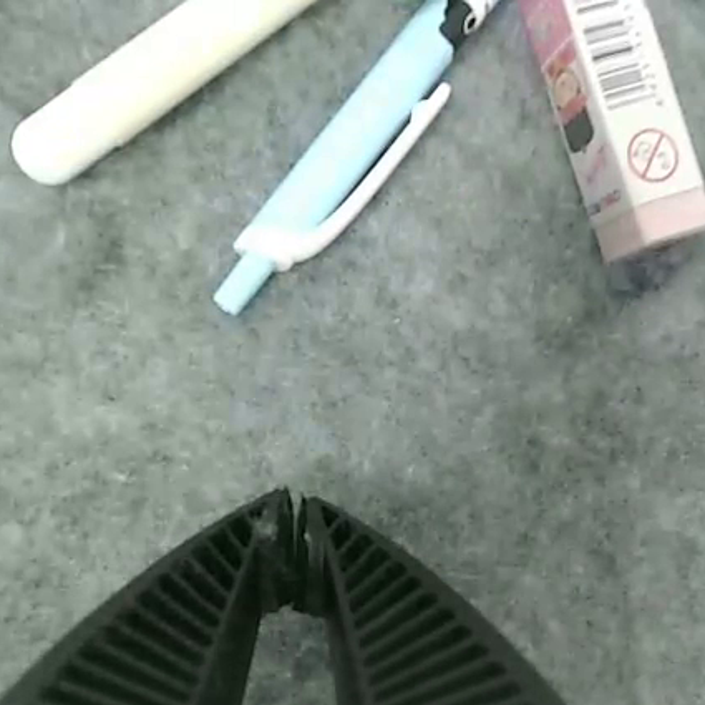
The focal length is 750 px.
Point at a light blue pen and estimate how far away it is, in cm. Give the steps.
Pixel: (337, 151)
Endpoints: (322, 131), (385, 181)
Size in the image = √((385 - 322)² + (181 - 131)²) = 80 px
True size ≈ 1.5 cm
Distance = focal length × true size / size in the image = 750 × 1.5 / 80 = 14.1 cm
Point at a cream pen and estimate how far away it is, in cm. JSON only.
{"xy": [145, 75], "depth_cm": 12.9}
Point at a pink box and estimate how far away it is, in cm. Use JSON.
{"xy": [616, 116], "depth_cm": 13.8}
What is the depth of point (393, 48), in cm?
14.0
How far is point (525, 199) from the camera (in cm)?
14.9
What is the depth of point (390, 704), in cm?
8.5
